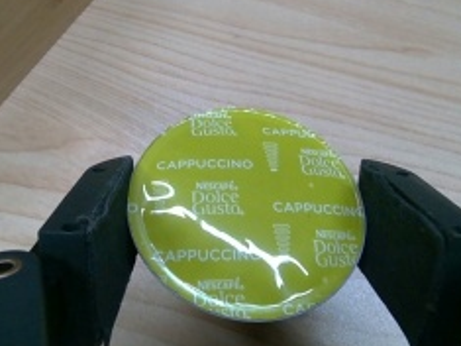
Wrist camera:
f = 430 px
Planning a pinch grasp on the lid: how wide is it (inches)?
1.8 inches.
